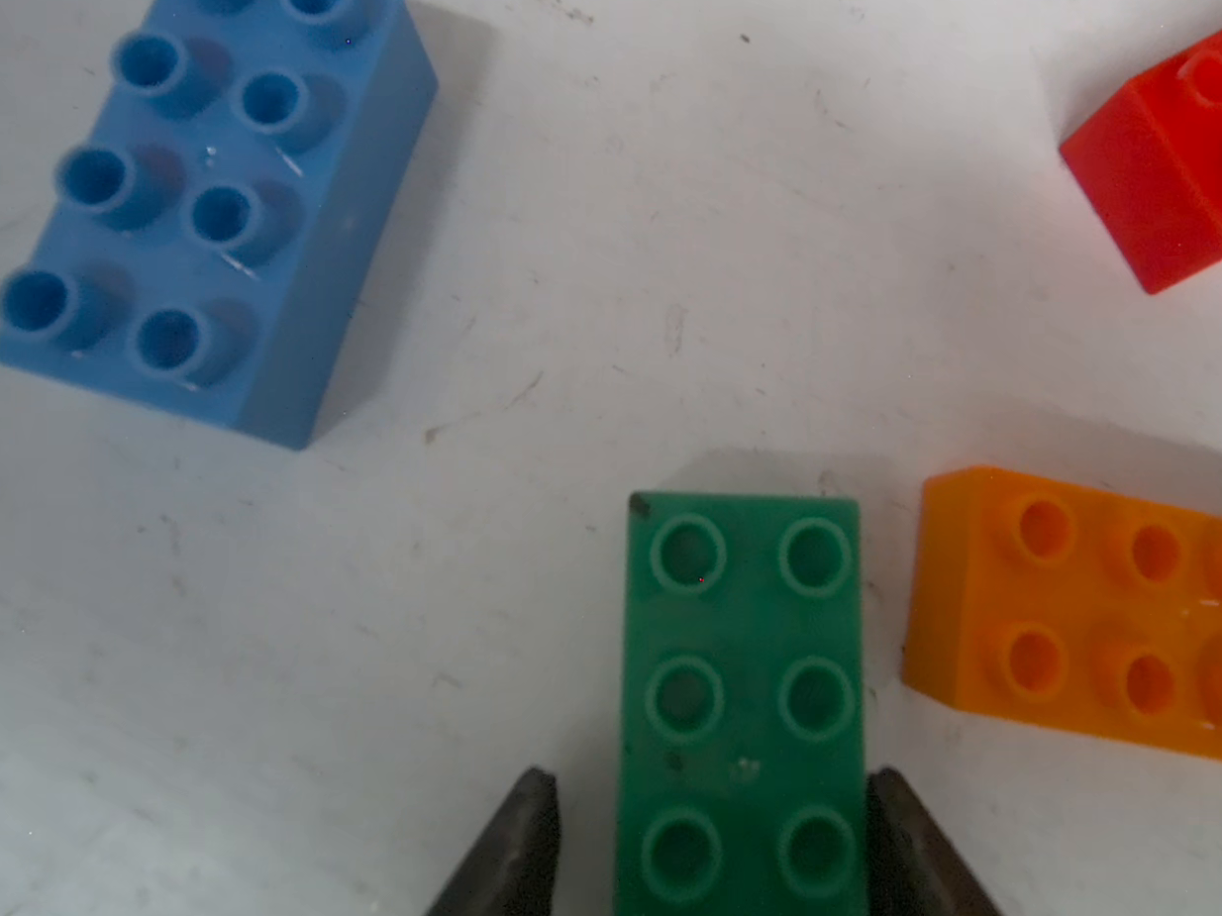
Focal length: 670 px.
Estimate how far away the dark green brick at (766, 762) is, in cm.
7.8
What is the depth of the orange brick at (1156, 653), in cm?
8.2
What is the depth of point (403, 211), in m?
0.107
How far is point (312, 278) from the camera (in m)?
0.091
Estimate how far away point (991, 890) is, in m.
0.100
